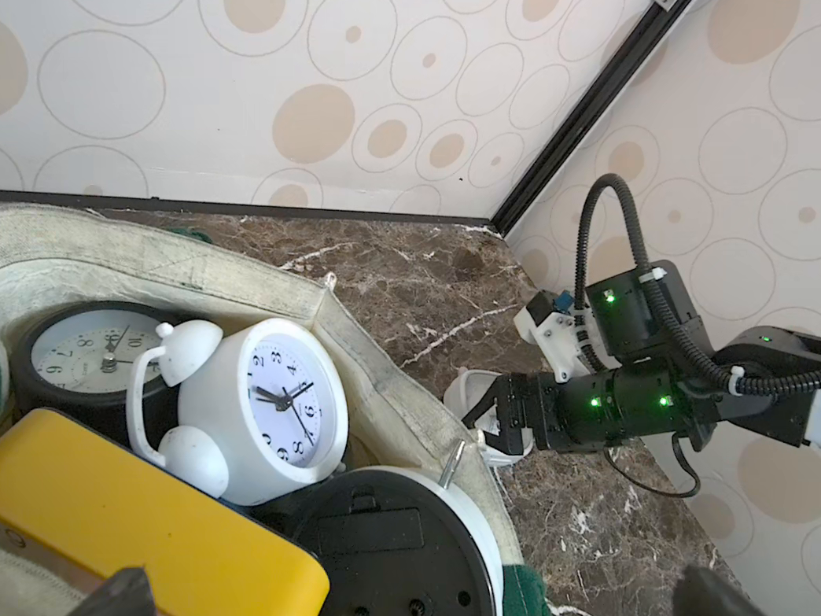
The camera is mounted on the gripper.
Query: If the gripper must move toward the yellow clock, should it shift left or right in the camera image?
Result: left
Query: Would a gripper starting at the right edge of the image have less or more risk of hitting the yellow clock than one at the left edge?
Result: less
